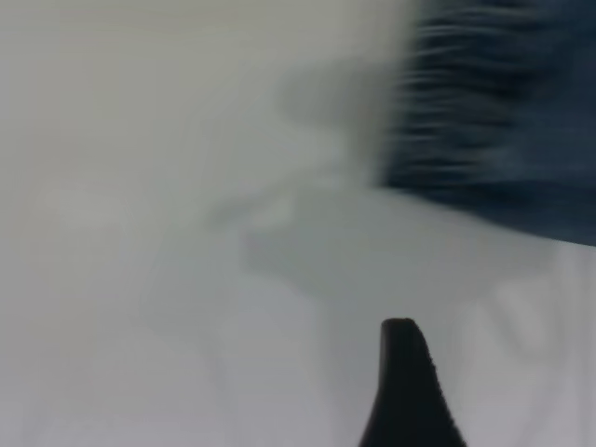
Say the depth of point <522, 299>.
(A) 7.0 cm
(B) 16.8 cm
(C) 10.8 cm
(D) 25.9 cm
(D)

distance camera point <8, 59>
(A) 28.8 cm
(B) 14.7 cm
(C) 10.5 cm
(D) 20.6 cm
(A)

What distance is point <406, 261> from the camera at?
(A) 41.9 cm
(B) 26.4 cm
(B)

how far is point <8, 59> from point <177, 409> in real life
(A) 29.9 cm
(B) 46.4 cm
(C) 19.2 cm
(D) 72.0 cm
(C)

what is distance of point <177, 409> to the camera
(A) 27.0 cm
(B) 59.3 cm
(A)

